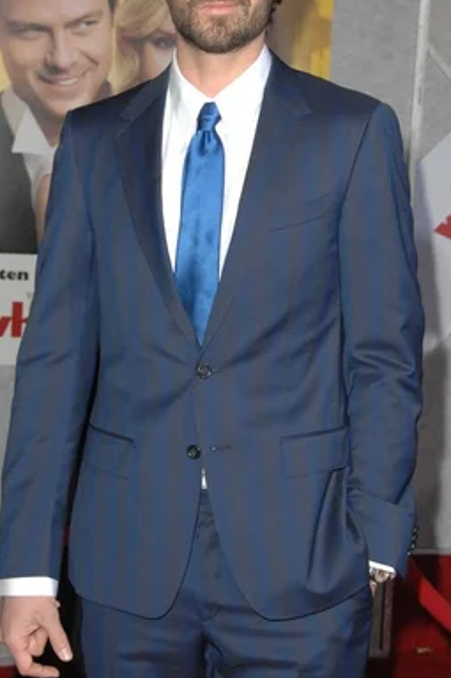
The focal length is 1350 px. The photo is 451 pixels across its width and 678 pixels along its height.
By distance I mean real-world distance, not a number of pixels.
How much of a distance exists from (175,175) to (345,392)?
15.8 inches

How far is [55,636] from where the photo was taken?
196cm

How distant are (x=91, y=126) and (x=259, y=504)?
0.62 metres

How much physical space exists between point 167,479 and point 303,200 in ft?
1.43

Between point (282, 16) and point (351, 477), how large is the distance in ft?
6.94

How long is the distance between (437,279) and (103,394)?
2.32m

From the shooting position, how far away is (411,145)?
3864 millimetres

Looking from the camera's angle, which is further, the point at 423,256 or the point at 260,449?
the point at 423,256

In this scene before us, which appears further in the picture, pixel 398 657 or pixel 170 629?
pixel 398 657

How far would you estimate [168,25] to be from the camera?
3674 mm

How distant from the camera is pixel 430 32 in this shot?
4046mm

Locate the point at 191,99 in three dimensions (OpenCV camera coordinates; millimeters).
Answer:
(-49, -352, 1970)

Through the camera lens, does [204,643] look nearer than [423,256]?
Yes

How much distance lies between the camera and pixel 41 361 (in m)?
1.97

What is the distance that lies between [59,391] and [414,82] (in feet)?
7.17

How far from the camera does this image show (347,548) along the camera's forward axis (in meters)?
1.90

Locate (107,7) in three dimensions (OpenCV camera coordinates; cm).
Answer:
(-32, -90, 364)

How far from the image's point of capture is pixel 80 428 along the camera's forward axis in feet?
6.53

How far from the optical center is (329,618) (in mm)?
1908

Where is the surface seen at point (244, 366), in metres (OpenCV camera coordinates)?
(0.03, 0.04, 1.88)

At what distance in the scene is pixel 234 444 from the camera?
1.89m
